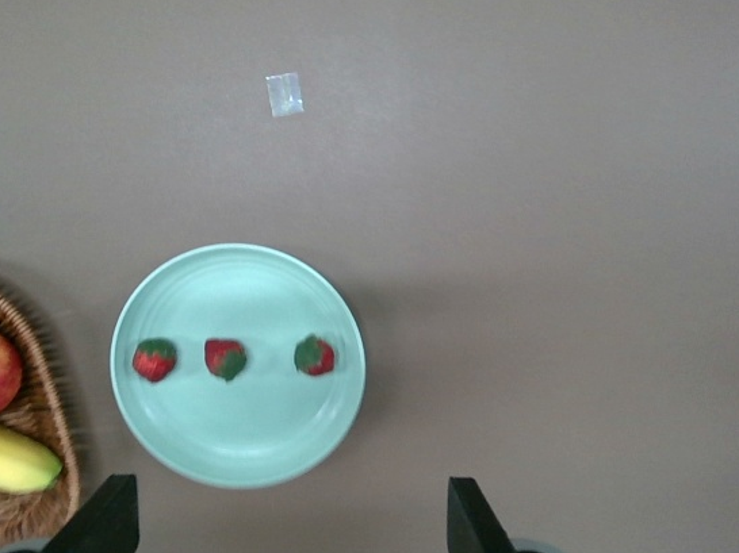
How far across, left or right, is the small red strawberry at pixel x=156, y=358 from the jaws?
(a) left by 0.12 metres
(b) right by 0.12 metres

a

In the gripper frame, how far must I translate up or down so I'm aligned with the wicker basket at pixel x=6, y=519?
(a) up by 0.16 metres
(b) down by 0.16 metres

b

If the end effector travels 0.4 metres straight along where it's pointed, does it stop short of the wicker basket at pixel x=6, y=519?
(a) No
(b) Yes

a

how far ahead of the gripper tips is the small red strawberry at pixel x=156, y=358 along its axis
(a) 0.34 metres
(b) 0.24 metres
(c) 0.48 metres
(d) 0.69 metres

b

Is the gap between the fingertips and the plate at pixel x=256, y=429 smaller than 0.1 metres?
(a) No
(b) Yes

a

How far left or right should I steer the arm to line up with the wicker basket at pixel x=6, y=519?
(a) left by 0.26 metres
(b) right by 0.26 metres

a

